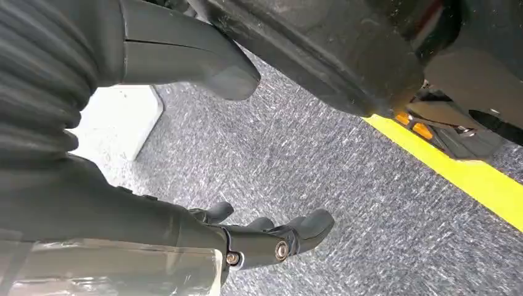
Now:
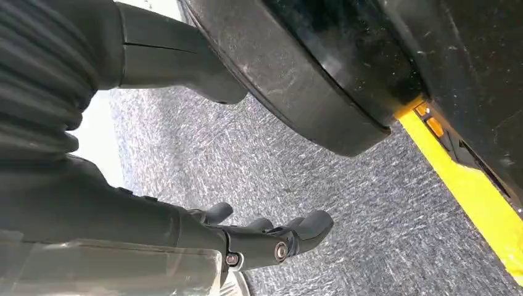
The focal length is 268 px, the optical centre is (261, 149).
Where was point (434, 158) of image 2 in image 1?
[432, 161]
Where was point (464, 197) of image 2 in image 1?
[476, 191]
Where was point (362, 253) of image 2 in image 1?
[397, 282]
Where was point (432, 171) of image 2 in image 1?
[435, 174]
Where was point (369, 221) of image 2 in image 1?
[392, 245]
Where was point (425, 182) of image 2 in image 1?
[433, 187]
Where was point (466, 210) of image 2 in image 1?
[484, 204]
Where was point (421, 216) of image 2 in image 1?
[443, 223]
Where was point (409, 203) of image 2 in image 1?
[425, 213]
